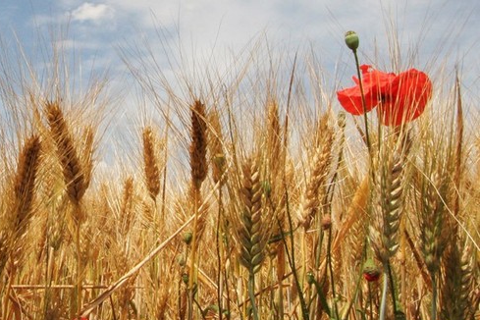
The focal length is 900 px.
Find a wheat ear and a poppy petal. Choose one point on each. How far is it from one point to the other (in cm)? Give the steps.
Wheat ear: at (317, 172), depth ≈ 61.3 cm
Poppy petal: at (405, 98), depth ≈ 56.0 cm
Gap across the image ≈ 6.4 cm
Depth gap = 61.3 − 56.0 = 5.3 cm
Total distance = √(gap across the image² + depth gap²) = √(6.4² + 5.3²) = 8.3 cm
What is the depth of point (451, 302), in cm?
53.6
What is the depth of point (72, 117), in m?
0.62
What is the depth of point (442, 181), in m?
0.54
